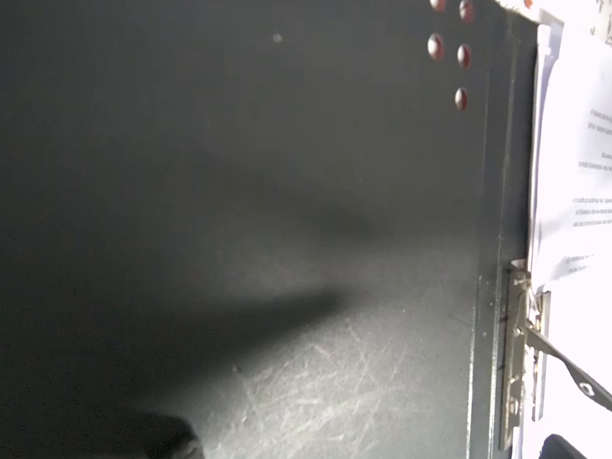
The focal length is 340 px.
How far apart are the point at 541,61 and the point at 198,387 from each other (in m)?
0.194

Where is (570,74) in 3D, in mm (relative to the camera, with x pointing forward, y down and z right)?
(168, -79, 142)

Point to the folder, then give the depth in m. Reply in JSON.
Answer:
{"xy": [252, 165], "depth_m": 0.100}

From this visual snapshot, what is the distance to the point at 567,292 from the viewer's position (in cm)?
17.4

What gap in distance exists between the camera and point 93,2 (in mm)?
87

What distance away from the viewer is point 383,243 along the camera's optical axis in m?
0.119

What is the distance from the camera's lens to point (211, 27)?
0.097 m

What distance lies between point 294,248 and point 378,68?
64 millimetres

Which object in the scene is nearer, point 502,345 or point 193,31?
point 193,31

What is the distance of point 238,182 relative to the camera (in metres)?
0.099

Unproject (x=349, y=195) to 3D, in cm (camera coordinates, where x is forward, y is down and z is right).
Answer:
(11.3, -1.0, 1.5)

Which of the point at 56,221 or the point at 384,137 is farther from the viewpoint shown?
the point at 384,137

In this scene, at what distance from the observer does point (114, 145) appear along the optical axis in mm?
88

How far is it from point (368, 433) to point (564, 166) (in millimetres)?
164

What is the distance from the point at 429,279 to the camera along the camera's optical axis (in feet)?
0.426

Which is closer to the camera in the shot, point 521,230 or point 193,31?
point 193,31

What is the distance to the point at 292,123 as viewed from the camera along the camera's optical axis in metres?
0.105

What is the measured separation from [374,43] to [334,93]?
0.023m
